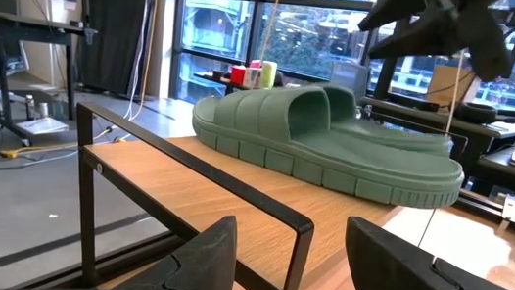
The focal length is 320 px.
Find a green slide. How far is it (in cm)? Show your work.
Pixel: (265, 126)
Edge pixels: (206, 98), (460, 184)
Apparent size = √((460 − 206)² + (184 − 98)²) = 268 px
Actual size ≈ 20.7 cm
Distance from the camera = focal length × actual size / apparent size = 320 × 20.7 / 268 = 24.7 cm
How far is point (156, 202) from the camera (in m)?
0.17
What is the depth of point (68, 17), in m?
2.69
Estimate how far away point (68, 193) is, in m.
2.06
